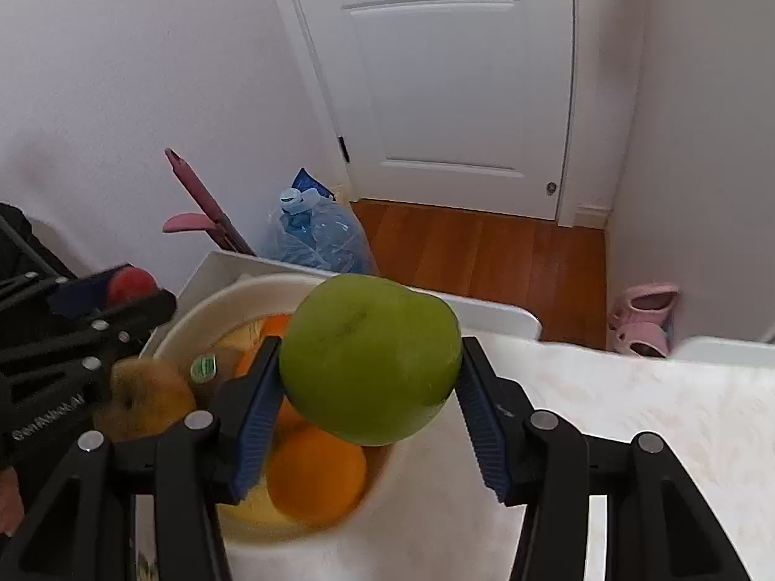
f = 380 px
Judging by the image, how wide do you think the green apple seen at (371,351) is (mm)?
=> 49
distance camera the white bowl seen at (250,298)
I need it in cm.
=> 26.3
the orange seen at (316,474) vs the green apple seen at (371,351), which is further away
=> orange
